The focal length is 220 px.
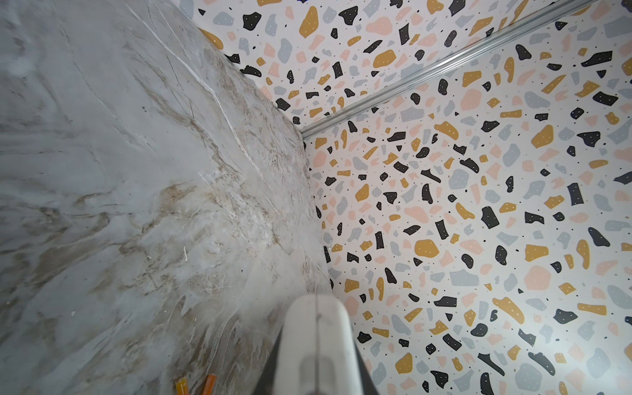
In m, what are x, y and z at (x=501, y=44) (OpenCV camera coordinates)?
(0.542, -0.437, 0.635)

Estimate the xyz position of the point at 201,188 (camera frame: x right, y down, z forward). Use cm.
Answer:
(-16.5, -2.6, 33.3)

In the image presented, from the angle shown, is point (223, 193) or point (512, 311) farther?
point (512, 311)

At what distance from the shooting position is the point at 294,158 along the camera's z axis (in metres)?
0.687

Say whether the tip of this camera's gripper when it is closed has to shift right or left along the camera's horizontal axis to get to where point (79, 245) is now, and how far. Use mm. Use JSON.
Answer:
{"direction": "left", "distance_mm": 204}

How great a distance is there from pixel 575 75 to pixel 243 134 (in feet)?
2.802

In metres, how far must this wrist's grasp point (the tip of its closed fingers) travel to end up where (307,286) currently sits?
0.477

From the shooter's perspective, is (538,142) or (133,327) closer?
(133,327)

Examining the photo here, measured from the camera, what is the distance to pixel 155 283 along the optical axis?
24.4 centimetres

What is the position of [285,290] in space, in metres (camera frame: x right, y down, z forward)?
(-0.055, 0.160, 0.463)

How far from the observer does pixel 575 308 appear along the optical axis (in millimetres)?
543

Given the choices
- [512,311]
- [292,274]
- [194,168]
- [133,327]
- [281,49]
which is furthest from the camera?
[512,311]

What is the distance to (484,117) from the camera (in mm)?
649

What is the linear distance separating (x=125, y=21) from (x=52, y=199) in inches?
9.73

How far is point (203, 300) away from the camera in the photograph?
0.289 meters

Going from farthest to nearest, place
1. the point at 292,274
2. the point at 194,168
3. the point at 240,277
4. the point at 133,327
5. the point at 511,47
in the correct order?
the point at 511,47, the point at 292,274, the point at 240,277, the point at 194,168, the point at 133,327

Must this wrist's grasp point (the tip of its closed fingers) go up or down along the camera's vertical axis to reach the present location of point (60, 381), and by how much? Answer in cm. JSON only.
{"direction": "down", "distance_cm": 7.1}

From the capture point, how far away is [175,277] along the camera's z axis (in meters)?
0.265

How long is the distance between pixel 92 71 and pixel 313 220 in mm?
554

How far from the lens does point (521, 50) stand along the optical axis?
62.0 centimetres

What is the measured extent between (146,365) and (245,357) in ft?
0.467

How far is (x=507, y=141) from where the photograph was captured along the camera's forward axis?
2.052 ft

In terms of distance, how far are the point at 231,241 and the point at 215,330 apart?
12.0cm

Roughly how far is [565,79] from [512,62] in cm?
12.7

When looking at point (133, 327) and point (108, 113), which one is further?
point (108, 113)

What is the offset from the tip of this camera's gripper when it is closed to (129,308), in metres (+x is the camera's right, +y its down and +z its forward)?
(-0.177, 0.041, 0.122)

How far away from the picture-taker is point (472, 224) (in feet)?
2.095
